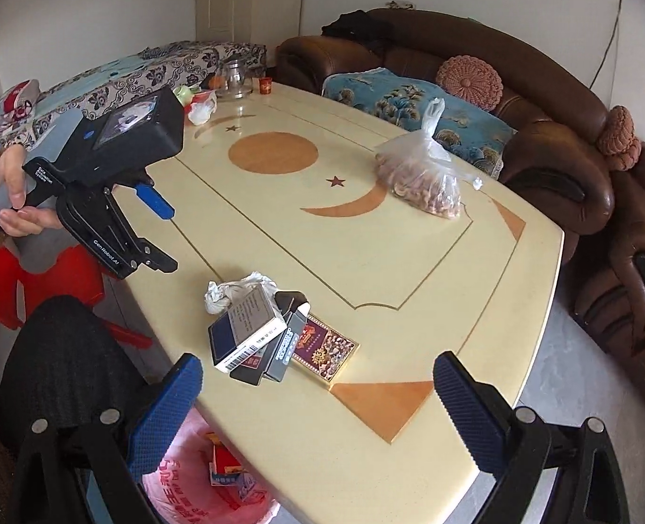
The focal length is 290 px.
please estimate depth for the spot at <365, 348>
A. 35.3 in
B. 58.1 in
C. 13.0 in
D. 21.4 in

C

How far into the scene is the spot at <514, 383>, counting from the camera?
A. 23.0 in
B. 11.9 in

B

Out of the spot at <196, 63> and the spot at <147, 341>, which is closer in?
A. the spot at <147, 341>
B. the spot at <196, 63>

A

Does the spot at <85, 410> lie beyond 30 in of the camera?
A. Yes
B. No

B

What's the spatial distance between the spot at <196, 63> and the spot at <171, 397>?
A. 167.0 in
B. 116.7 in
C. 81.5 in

C

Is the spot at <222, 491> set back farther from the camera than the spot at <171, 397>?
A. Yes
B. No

A

